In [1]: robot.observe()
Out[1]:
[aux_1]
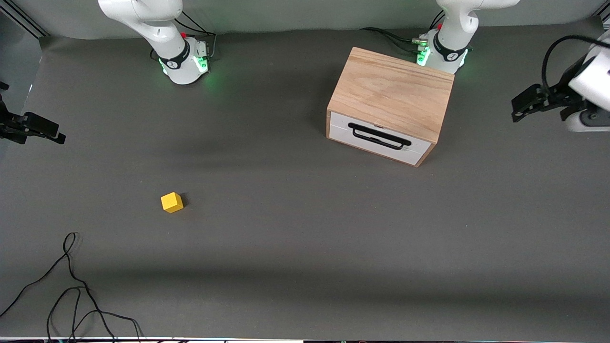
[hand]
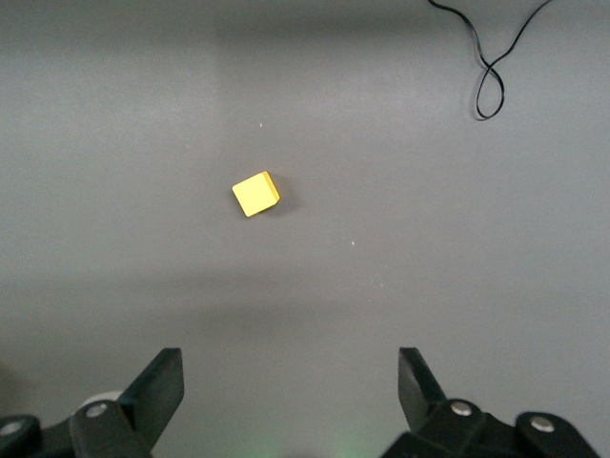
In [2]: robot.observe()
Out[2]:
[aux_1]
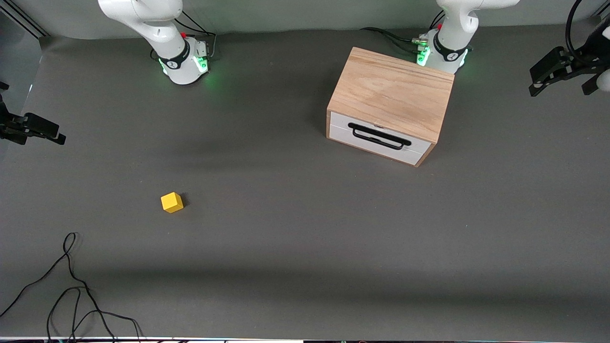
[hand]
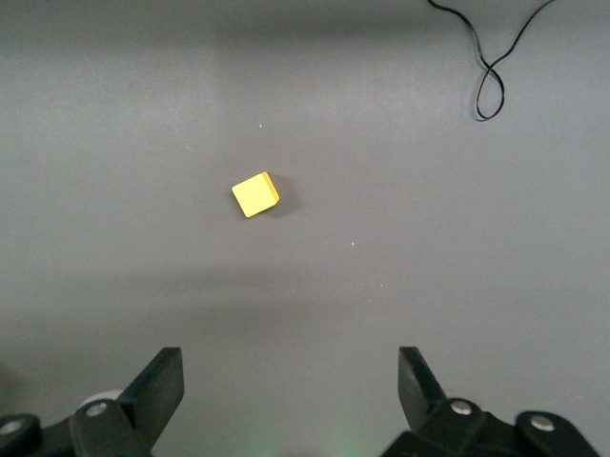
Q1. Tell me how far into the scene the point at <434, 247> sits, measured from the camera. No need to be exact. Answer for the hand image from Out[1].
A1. 60 cm

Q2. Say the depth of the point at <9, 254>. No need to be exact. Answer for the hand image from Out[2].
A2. 62 cm

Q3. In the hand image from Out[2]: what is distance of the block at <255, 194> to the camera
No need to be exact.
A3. 54 cm

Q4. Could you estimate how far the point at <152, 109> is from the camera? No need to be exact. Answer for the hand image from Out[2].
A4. 57 cm

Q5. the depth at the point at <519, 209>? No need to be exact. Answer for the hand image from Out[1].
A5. 58 cm

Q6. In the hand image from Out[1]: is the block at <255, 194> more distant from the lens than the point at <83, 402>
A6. No

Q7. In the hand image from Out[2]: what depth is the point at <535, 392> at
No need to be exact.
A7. 64 cm

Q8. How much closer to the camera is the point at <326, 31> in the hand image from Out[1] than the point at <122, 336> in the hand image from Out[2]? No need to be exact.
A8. 11 cm

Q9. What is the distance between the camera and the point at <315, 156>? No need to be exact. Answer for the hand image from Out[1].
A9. 57 cm

